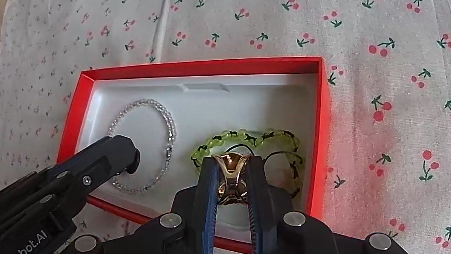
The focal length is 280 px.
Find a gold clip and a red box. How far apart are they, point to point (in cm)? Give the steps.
Gold clip: at (232, 188), depth ~ 12.1 cm
Red box: at (242, 67), depth ~ 14.9 cm
Offset in the image plane ~ 5.7 cm
Depth offset = 14.9 - 12.1 = 2.8 cm
Distance = sqrt(offset in the image plane**2 + depth offset**2) = sqrt(5.7**2 + 2.8**2) = 6.4 cm
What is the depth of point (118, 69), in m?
0.184
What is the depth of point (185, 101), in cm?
17.3
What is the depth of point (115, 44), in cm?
27.4
